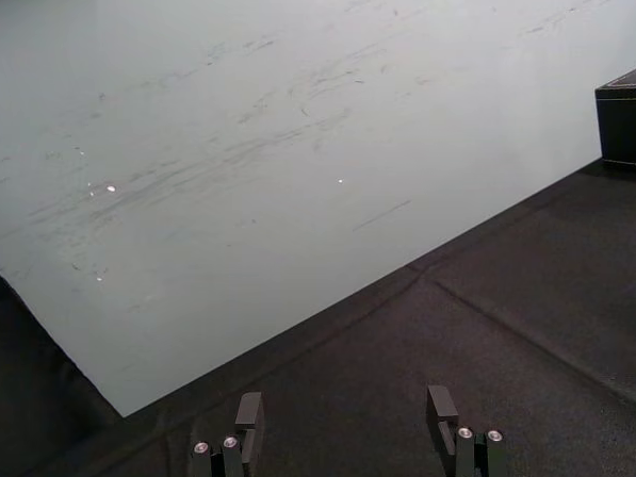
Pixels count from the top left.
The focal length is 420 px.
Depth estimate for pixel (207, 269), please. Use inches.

26.3 in.

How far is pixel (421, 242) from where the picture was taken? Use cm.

72.9 cm.

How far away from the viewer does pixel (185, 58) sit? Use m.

0.604 m.

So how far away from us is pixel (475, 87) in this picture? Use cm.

68.2 cm.

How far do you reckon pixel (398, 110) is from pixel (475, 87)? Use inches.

5.5 in.

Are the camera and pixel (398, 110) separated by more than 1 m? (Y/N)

N.

